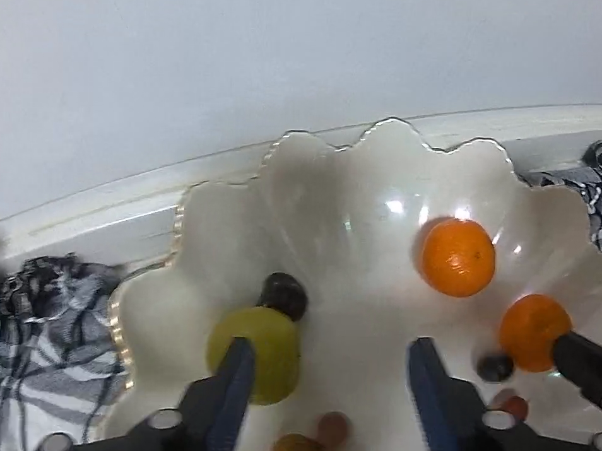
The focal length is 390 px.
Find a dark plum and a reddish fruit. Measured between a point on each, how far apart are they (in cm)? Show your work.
Dark plum: pixel (284, 294), depth ≈ 20.5 cm
Reddish fruit: pixel (334, 429), depth ≈ 18.9 cm
Difference in the image plane ≈ 7.5 cm
Depth difference = 20.5 - 18.9 = 1.6 cm
Distance = sqrt(difference in the image plane^2 + depth difference^2) = sqrt(7.5^2 + 1.6^2) = 7.7 cm
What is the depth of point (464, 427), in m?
0.076
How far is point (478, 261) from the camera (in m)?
0.212
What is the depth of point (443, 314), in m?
0.228
